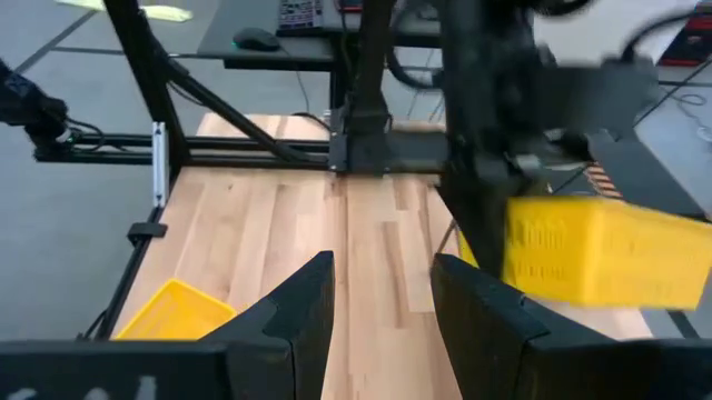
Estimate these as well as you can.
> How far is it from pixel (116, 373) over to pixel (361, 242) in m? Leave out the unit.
0.598
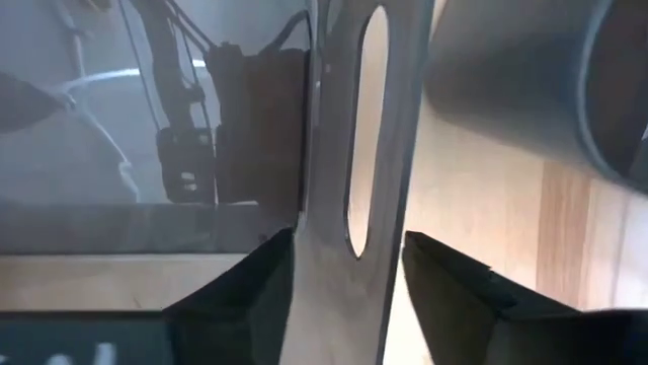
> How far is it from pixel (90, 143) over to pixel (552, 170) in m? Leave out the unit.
0.199
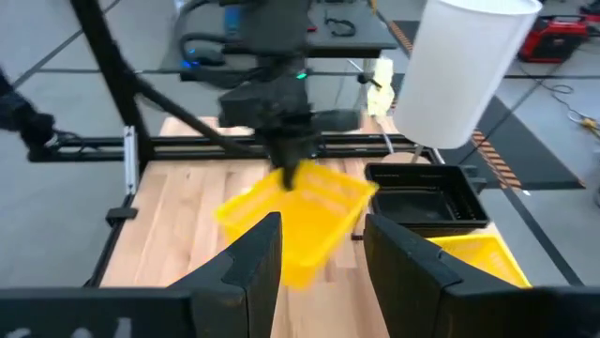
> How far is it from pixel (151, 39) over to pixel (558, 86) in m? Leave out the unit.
3.841
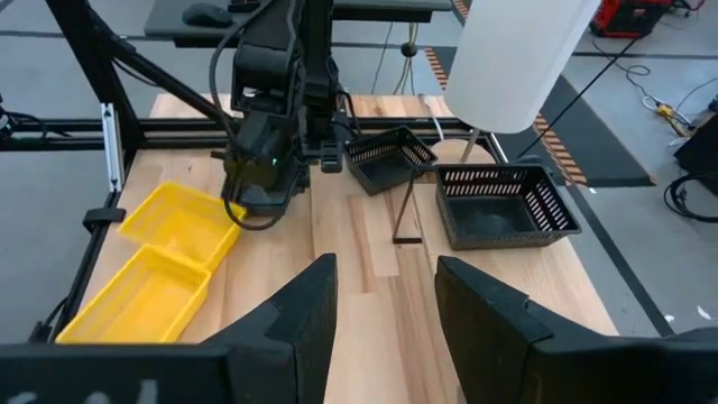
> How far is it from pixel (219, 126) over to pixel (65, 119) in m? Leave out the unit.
0.294
